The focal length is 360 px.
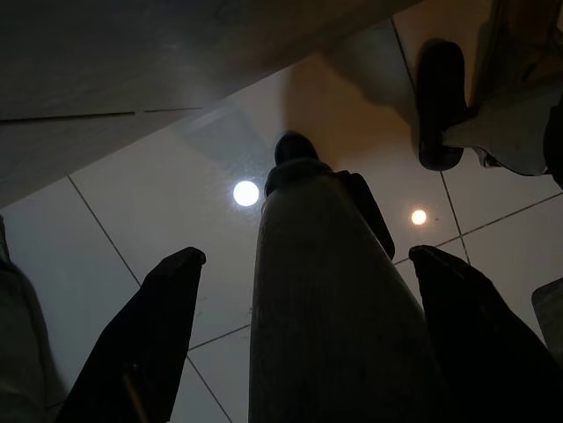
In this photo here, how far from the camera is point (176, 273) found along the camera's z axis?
0.302ft

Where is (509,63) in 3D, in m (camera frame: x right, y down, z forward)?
(0.316, -0.208, 0.494)

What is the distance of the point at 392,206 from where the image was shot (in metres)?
0.594

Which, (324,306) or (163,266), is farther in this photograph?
(324,306)

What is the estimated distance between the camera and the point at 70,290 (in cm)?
61.4

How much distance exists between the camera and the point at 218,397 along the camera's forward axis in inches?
27.53

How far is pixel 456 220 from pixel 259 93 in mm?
388

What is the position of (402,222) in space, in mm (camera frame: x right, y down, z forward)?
(201, 16, 603)

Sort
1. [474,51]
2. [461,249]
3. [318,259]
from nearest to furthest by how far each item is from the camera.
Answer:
1. [318,259]
2. [474,51]
3. [461,249]

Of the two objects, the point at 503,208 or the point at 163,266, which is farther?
the point at 503,208

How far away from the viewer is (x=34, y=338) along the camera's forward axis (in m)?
0.639

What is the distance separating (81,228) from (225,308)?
279 millimetres

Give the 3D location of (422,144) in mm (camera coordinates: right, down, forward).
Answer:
(211, -103, 539)

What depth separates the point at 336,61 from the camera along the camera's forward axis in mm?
516

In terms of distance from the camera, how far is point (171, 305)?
86 millimetres

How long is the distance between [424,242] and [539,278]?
23.8 centimetres

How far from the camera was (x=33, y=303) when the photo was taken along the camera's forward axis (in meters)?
0.612

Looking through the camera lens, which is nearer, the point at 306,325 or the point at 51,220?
the point at 306,325

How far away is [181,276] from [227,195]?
0.491 meters

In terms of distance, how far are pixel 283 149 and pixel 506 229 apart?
1.353 feet

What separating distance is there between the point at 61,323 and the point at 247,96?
0.509 metres

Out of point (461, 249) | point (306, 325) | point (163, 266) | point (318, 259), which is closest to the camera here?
point (163, 266)

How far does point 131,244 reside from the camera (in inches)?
23.66
